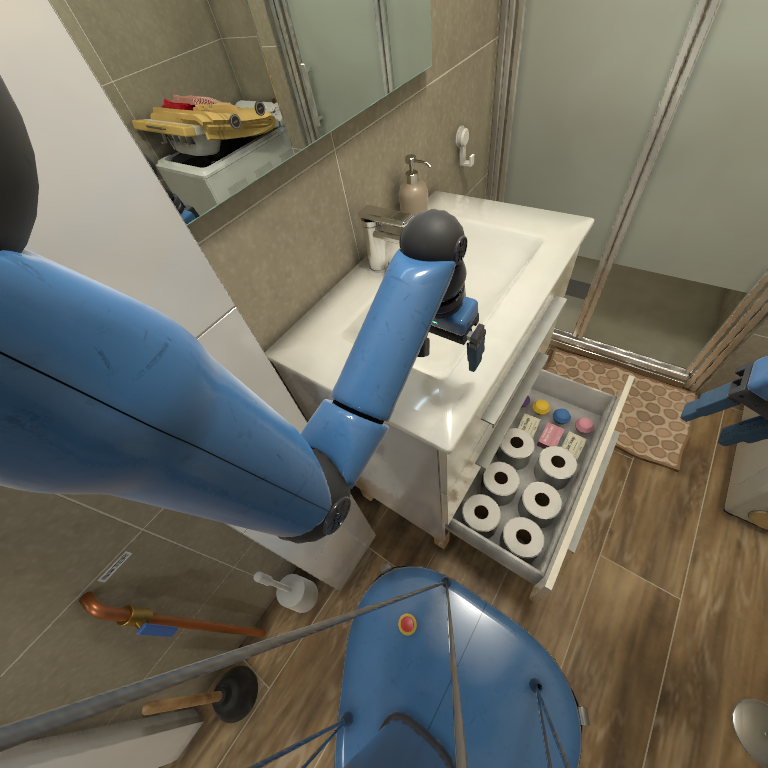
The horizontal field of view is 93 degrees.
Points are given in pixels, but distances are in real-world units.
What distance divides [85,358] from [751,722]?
157.9 centimetres

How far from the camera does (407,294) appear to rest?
1.285ft

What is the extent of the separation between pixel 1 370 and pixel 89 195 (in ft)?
0.931

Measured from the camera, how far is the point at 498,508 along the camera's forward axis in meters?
1.061

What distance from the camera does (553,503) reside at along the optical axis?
1.047 m

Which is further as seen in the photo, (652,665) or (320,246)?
(652,665)

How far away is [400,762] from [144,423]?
67.2cm

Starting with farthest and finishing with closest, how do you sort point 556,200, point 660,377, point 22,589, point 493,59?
1. point 660,377
2. point 556,200
3. point 493,59
4. point 22,589

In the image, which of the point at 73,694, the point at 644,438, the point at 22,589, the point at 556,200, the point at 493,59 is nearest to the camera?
the point at 22,589

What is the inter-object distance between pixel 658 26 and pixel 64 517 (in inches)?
63.81

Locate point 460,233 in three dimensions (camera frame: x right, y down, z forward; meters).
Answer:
(0.085, -0.167, 0.404)

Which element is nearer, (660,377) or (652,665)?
(652,665)

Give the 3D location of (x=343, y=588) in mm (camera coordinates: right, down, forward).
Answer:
(-140, 706, 1255)

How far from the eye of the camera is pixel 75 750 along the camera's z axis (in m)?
0.725

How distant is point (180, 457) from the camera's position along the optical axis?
0.181 metres

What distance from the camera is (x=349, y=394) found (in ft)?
1.287

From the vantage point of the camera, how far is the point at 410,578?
1003 mm

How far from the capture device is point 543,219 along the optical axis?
3.020 feet

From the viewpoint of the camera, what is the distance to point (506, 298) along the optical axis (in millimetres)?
770

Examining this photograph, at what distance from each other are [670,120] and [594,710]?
5.282 ft

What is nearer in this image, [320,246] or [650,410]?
[320,246]

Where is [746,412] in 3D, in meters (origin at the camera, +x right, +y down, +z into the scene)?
(1.355, 0.106, 1.359)

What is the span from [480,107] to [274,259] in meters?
0.895
